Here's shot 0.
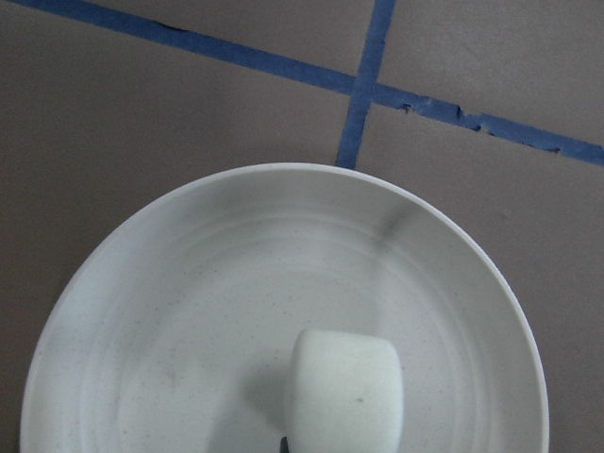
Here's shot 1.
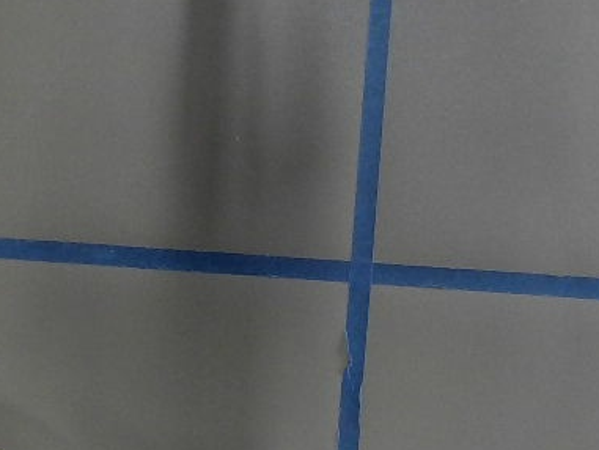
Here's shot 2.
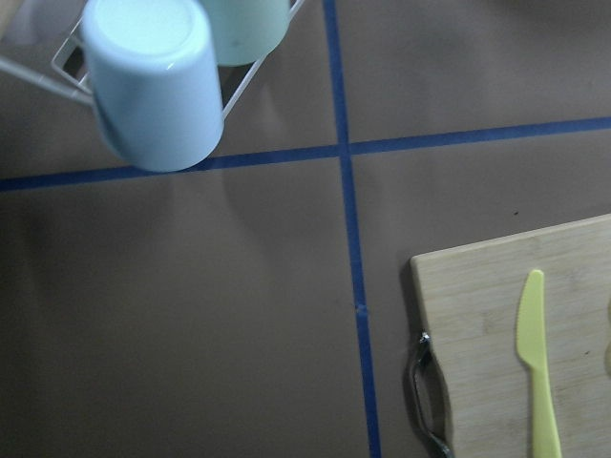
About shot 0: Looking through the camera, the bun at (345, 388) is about 0.131 metres away.
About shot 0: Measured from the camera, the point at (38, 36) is 0.201 metres away.
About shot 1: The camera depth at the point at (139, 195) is 0.347 metres.
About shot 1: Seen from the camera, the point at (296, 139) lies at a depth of 0.345 metres.
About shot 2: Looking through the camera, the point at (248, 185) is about 0.360 metres away.
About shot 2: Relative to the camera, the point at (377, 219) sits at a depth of 0.363 metres.
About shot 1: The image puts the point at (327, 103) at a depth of 0.345 metres.
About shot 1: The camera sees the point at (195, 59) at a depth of 0.350 metres.
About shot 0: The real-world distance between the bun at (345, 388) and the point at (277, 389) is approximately 0.065 metres.
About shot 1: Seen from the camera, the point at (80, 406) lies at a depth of 0.343 metres.
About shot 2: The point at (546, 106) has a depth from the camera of 0.360 metres.
